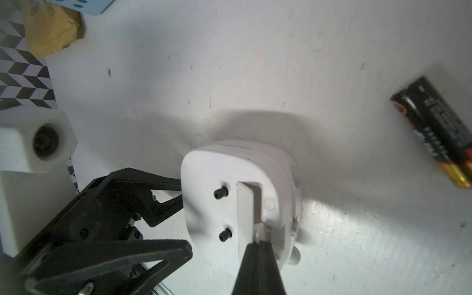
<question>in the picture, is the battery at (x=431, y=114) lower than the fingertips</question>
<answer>no</answer>
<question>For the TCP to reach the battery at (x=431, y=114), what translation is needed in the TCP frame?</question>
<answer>7.8cm right, 6.9cm up and 1.0cm forward</answer>
